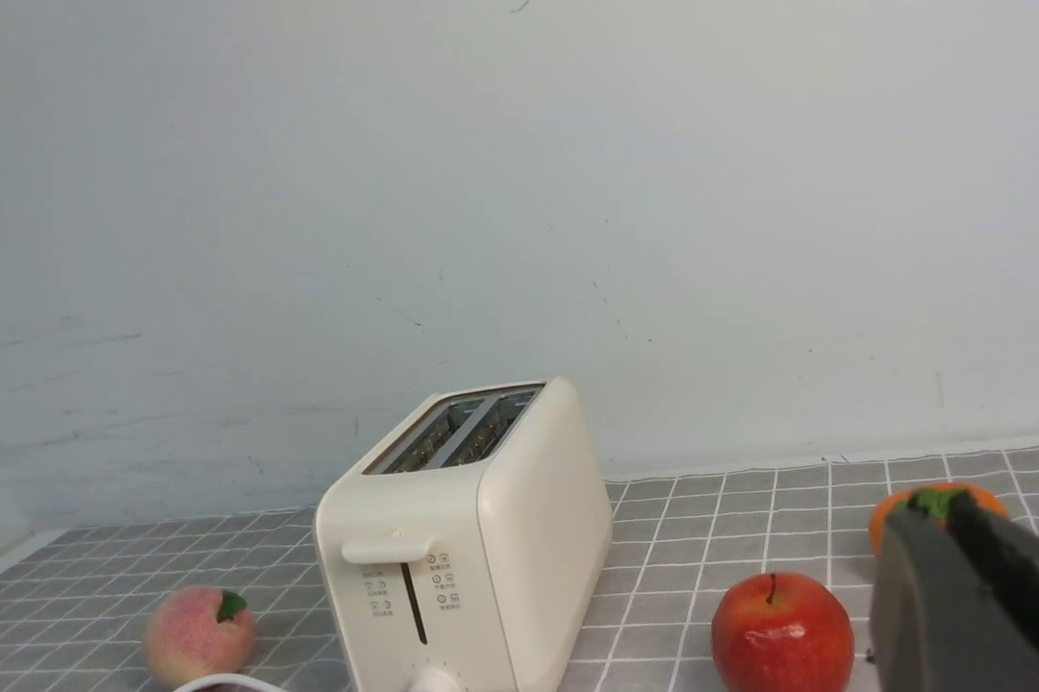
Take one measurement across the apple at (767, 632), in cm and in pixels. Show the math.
True span ≈ 8.0 cm
Endpoints: (711, 632), (852, 632)
Apparent span = 852 - 711 = 141 px
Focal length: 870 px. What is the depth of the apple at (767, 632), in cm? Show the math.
Distance from the camera = focal length * true span / apparent span = 870 * 8.0 / 141 = 49.4 cm
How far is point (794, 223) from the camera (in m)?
0.77
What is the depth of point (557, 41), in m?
0.76
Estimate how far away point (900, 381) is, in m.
0.79
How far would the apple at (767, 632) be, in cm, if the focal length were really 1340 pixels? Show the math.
Distance from the camera = focal length * true span / apparent span = 1340 * 8.0 / 141 = 76.0 cm
